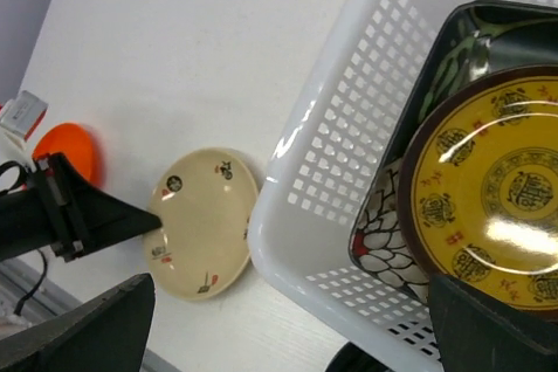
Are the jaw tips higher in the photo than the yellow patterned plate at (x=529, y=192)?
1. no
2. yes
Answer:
1
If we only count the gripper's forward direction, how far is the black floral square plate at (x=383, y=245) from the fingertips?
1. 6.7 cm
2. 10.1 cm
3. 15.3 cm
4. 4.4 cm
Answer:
2
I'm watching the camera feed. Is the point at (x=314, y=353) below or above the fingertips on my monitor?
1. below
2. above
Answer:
1
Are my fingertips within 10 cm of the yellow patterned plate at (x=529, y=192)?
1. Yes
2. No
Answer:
2
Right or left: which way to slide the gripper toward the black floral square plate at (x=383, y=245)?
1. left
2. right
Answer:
2
